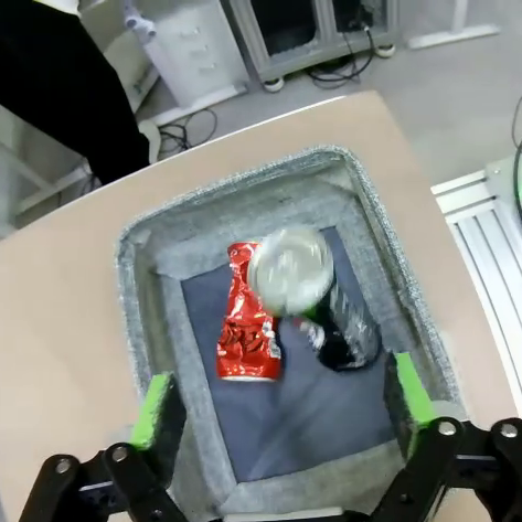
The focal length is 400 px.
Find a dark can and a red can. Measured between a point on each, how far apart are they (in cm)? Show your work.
Dark can: at (312, 291), depth ≈ 21.6 cm
Red can: at (246, 320), depth ≈ 33.0 cm
Difference across the image ≈ 5.0 cm
Depth difference = 33.0 - 21.6 = 11.4 cm
Total distance = sqrt(difference across the image^2 + depth difference^2) = sqrt(5.0^2 + 11.4^2) = 12.4 cm
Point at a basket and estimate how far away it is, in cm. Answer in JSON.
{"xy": [373, 211], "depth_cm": 30.7}
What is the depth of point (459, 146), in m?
1.274
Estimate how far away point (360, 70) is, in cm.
145.0
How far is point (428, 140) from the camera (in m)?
1.306
